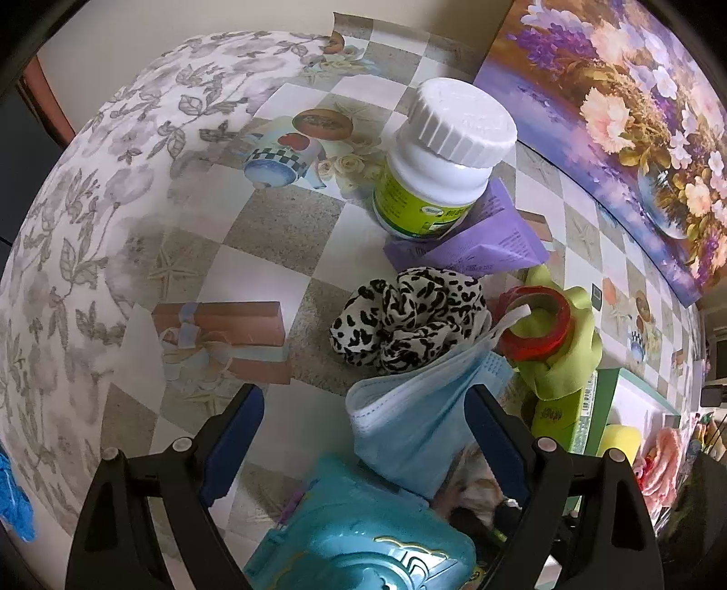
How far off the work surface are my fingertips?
3.3 centimetres

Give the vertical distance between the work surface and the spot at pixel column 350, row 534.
8.6 centimetres

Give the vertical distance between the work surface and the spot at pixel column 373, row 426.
4.4 centimetres

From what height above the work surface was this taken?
16.7 centimetres

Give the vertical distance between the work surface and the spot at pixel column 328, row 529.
8.5 centimetres

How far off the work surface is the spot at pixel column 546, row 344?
4.2 centimetres

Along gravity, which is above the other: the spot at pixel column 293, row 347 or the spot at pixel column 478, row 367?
the spot at pixel column 478, row 367

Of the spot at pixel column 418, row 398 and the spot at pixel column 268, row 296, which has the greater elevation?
the spot at pixel column 418, row 398

